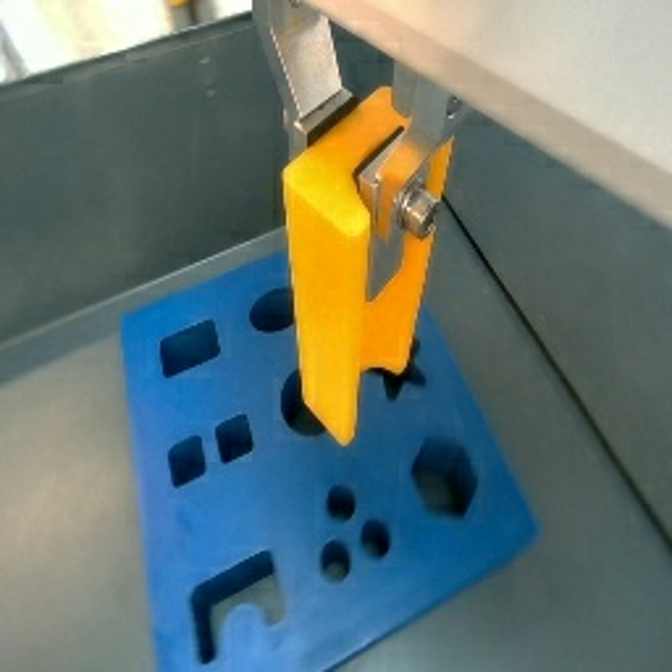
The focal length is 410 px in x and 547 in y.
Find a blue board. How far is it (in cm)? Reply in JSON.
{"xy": [271, 544], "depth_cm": 24.8}
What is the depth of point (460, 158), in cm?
42.1
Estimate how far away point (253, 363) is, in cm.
30.3
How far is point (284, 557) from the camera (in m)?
0.244
